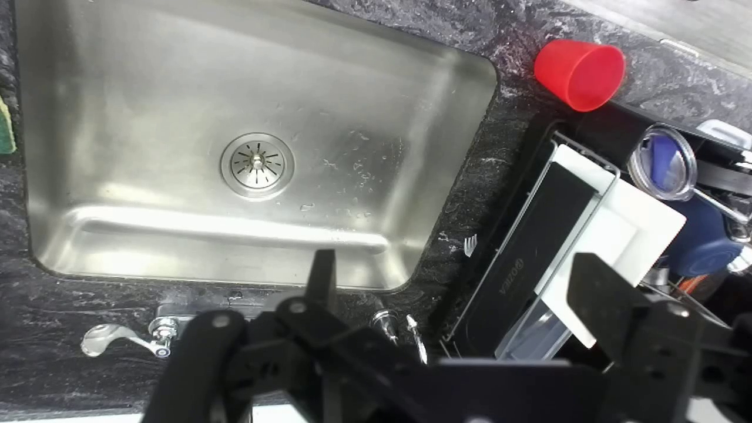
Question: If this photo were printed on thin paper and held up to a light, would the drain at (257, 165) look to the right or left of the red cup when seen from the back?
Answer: right

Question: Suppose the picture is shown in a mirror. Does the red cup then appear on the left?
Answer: yes

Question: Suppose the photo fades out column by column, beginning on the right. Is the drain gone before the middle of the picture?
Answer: no

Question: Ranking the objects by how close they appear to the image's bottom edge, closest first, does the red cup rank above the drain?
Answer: no

